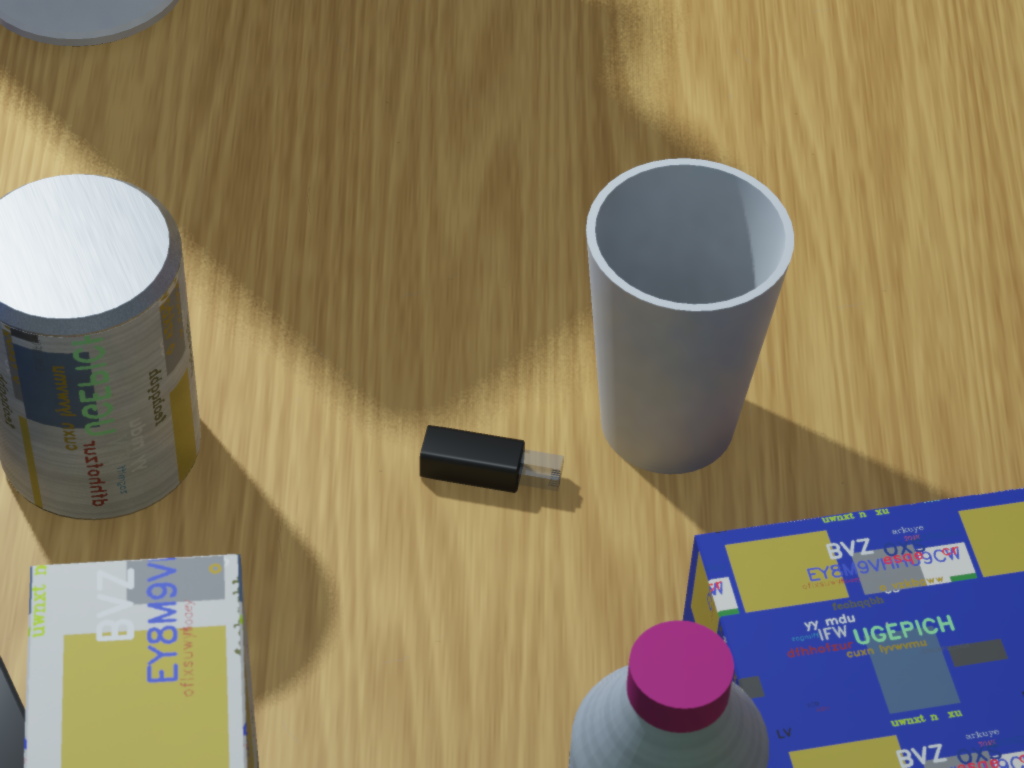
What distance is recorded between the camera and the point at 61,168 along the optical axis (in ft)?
3.438

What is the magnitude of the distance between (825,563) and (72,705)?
281 mm

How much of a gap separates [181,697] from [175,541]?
235 mm

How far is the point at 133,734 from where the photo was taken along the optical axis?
2.269 feet

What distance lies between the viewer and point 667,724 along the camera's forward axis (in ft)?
2.417

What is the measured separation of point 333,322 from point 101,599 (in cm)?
29.6

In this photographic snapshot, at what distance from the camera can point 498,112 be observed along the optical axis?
1.076m

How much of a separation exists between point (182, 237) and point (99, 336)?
0.574ft

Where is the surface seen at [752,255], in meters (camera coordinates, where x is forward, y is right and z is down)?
(0.925, 0.086, -0.046)

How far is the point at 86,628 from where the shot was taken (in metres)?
0.713

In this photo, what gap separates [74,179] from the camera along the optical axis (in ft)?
2.927

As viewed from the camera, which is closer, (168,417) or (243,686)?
(243,686)

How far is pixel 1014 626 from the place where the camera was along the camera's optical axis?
0.852 m

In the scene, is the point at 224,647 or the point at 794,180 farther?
the point at 794,180

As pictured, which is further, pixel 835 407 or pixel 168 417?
pixel 835 407

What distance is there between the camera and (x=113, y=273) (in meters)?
0.865

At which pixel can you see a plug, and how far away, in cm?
[486,461], 94.0 cm

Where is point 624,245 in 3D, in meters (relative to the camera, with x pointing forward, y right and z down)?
(0.930, 0.040, -0.050)
